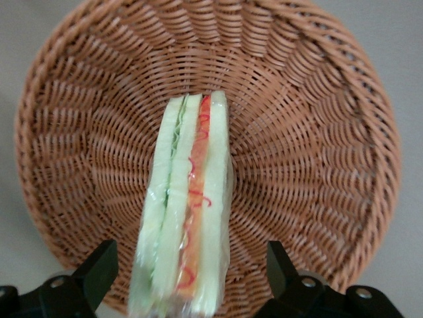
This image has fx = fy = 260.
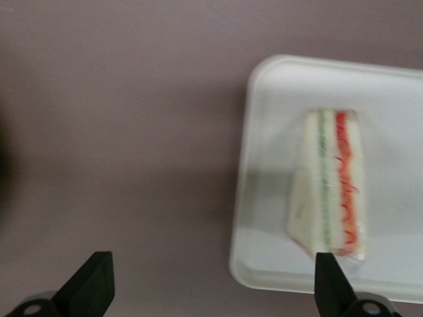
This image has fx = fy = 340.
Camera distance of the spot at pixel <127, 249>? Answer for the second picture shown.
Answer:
41.7 centimetres
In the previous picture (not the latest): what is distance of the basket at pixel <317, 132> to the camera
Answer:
21.6 centimetres
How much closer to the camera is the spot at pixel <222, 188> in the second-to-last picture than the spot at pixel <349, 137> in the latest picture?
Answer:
16.6 centimetres
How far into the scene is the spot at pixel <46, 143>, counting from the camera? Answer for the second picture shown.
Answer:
38.0 centimetres
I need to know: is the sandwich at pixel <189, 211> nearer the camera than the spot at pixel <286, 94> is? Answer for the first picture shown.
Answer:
yep
